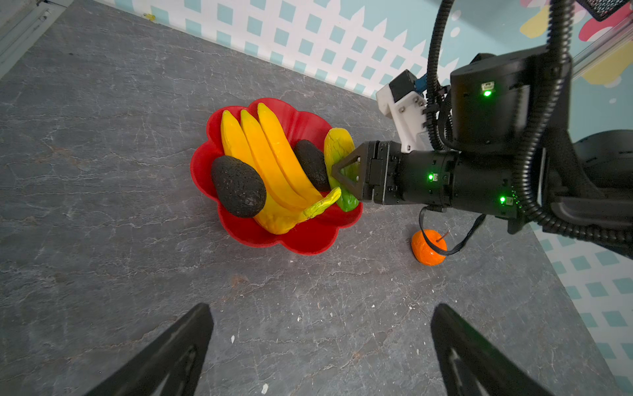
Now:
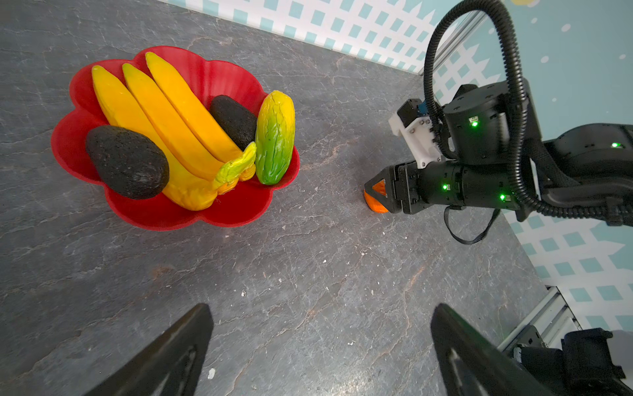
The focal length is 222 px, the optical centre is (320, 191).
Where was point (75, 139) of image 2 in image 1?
[204, 162]
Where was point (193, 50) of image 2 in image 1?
[285, 100]
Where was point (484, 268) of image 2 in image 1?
[546, 358]
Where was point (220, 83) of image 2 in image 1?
[304, 129]
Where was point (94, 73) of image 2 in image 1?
[223, 116]
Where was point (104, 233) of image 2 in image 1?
[204, 238]
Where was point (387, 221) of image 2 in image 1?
[437, 279]
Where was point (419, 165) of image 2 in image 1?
moved
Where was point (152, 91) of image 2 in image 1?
[258, 132]
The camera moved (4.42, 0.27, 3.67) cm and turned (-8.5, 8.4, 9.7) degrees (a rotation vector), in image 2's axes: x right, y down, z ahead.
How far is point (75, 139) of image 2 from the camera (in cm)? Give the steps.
In image 1: (204, 162)
Lens distortion: small
Without the rotation = (204, 162) rotated by (8.5, -8.4, -9.7) degrees = (148, 149)
Disparity in x = 148 − 75 = 73 px
Pixels from centre = 148 − 320 = -172 px
Depth = (focal length × move right − pixels from centre × move ahead) / disparity = (222 × 4.42 − (-172) × 3.67) / 73 = (981.24 − (-631.24)) / 73 = 1612.48 / 73 = 22.1 cm
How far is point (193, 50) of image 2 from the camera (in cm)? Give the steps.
In image 1: (285, 100)
Lens distortion: small, but non-square pixels can throw off triangulation
Depth by eye ≈ 38.4 cm
